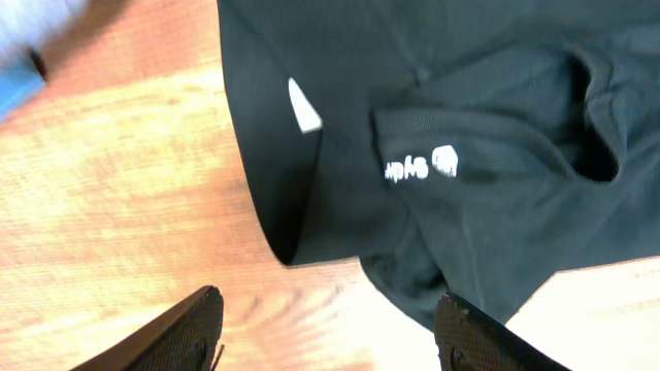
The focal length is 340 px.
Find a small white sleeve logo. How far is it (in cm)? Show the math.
Pixel: (443, 158)
Endpoints: (444, 146), (444, 174)
Size in the image = 174 - 146 = 28 px
Actual size ~ 1.7 cm
Depth = focal length * actual size / size in the image = 340 * 1.7 / 28 = 20.6 cm
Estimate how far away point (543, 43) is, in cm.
17.9
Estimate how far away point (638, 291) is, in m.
0.218
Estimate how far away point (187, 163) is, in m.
0.222
